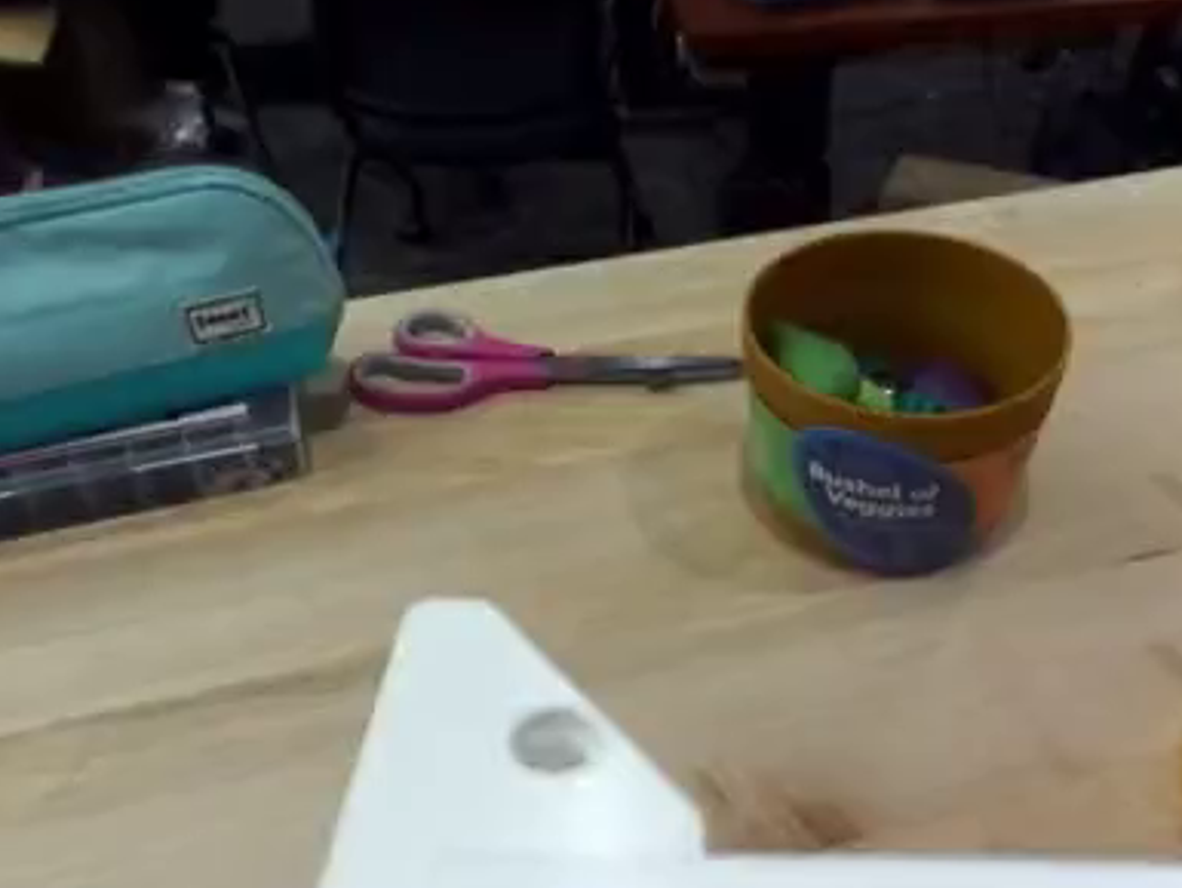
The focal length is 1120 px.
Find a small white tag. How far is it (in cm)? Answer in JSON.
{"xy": [225, 318], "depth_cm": 54.6}
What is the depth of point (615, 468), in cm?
56.1
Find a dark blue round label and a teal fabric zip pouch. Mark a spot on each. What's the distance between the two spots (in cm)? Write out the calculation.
Dark blue round label: pixel (882, 493), depth ≈ 45.5 cm
Teal fabric zip pouch: pixel (26, 308), depth ≈ 51.5 cm
Gap in the image plane ≈ 39.4 cm
Depth gap = 51.5 − 45.5 = 6.0 cm
Total distance = √(gap in the image plane² + depth gap²) = √(39.4² + 6.0²) = 39.9 cm
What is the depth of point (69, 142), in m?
3.393
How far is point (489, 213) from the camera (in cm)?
266.1
